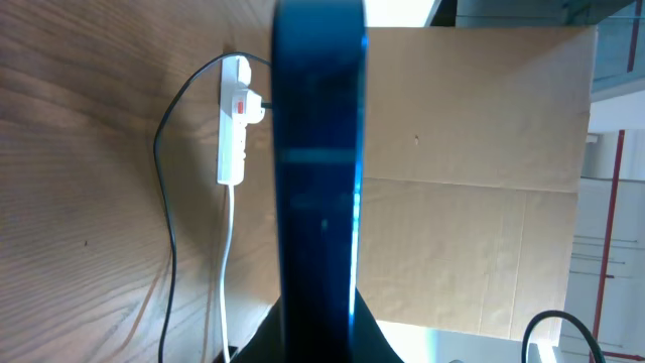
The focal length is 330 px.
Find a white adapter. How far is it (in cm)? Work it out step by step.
Pixel: (240, 101)
Edge pixels: (239, 183), (243, 57)
Apparent size = √((243 - 239)² + (183 - 57)²) = 126 px
Physical size ≈ 20.3 cm
Distance = focal length × physical size / apparent size = 330 × 20.3 / 126 = 53.2 cm
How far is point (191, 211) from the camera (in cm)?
45.6
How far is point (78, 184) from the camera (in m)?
0.270
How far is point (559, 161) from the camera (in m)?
0.809
